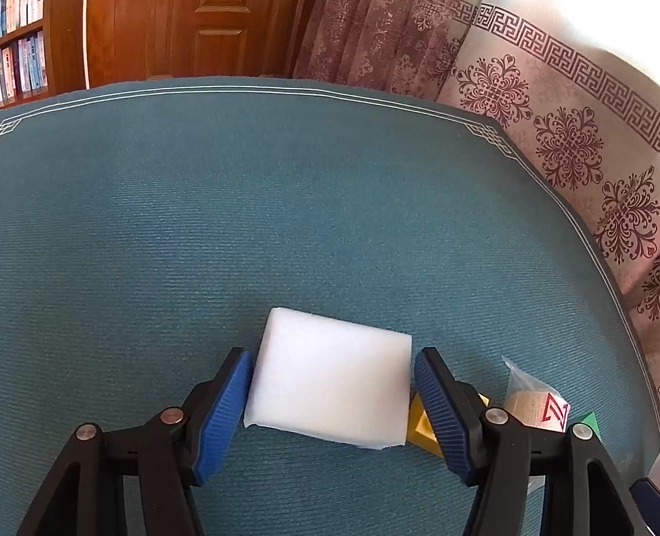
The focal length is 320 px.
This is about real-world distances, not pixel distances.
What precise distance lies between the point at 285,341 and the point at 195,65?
112.3 cm

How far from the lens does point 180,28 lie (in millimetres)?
719

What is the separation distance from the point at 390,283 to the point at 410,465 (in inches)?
3.87

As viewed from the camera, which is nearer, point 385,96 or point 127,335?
point 127,335

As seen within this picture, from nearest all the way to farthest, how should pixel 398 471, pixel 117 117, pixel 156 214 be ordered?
pixel 398 471 → pixel 156 214 → pixel 117 117

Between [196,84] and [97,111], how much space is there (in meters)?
0.114

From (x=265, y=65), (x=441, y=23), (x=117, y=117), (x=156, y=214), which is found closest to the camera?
(x=156, y=214)

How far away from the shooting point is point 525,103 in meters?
0.380

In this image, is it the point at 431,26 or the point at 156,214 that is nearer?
the point at 156,214

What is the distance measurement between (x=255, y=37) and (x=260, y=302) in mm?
1080

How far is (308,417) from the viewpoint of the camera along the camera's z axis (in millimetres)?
99

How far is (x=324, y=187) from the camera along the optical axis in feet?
0.698

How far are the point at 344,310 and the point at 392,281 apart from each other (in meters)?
0.037

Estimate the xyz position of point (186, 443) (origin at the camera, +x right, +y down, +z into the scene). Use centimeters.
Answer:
(-3.7, 4.5, 6.5)

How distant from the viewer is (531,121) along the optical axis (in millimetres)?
384

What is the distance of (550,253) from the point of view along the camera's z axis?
0.796 ft

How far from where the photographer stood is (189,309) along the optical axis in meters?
0.138

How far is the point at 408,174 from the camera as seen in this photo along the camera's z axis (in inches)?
9.88

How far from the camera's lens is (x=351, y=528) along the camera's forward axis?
9.6 cm

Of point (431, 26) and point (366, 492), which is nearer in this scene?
point (366, 492)

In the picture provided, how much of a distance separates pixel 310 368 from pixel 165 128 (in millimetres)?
233

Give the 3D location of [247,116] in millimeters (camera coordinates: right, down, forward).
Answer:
(-75, -137, 255)

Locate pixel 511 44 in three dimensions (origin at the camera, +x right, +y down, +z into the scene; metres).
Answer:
(0.270, -0.336, 0.322)
